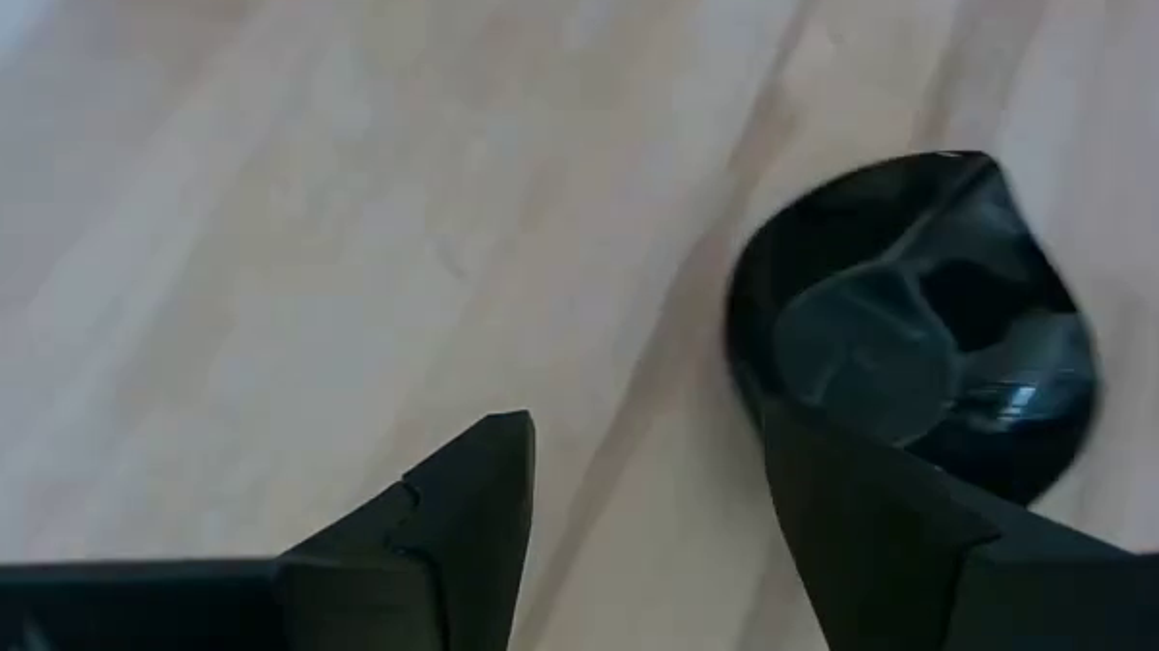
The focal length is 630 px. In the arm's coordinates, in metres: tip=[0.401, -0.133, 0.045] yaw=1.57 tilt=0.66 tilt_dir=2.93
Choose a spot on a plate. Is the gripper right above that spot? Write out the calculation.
Plate: pixel (912, 333)
Where the gripper would land: (596, 442)
Gap right in the image ≈ 0.069 m
Gap up in the image ≈ 0.023 m
Image right, in the arm's axes = (cos(yaw), sin(yaw)) = (cos(1.57), sin(1.57)) = (0.001, 1.000)
Image up, in the arm's axes = (-sin(yaw), cos(yaw)) = (-1.000, 0.001)
Move = gap right × image right + gap up × image up = 0.069 × (0.001, 1.000) + 0.023 × (-1.000, 0.001) = (-0.023, 0.069) m
Target = tip + move = (0.401, -0.133) + (-0.023, 0.069) = (0.378, -0.064) m
Distance to move = √((-0.023)² + 0.069²) = 0.073 m
Lined up (within 0.02 m)? 0.073 ≥ 0.02, so no
